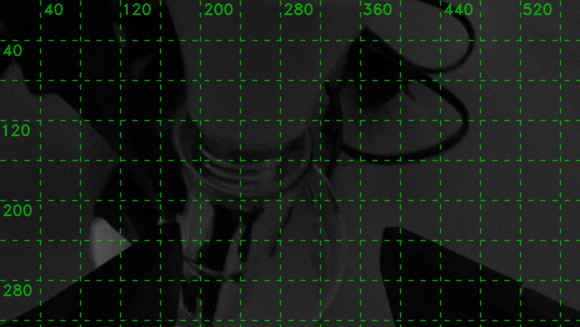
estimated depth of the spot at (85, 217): 8in.
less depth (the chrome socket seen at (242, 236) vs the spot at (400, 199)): The chrome socket seen at (242, 236).
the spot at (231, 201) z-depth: 5in.
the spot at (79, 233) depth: 7in.
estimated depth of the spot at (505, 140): 11in.
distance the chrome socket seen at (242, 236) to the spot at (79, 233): 3in.
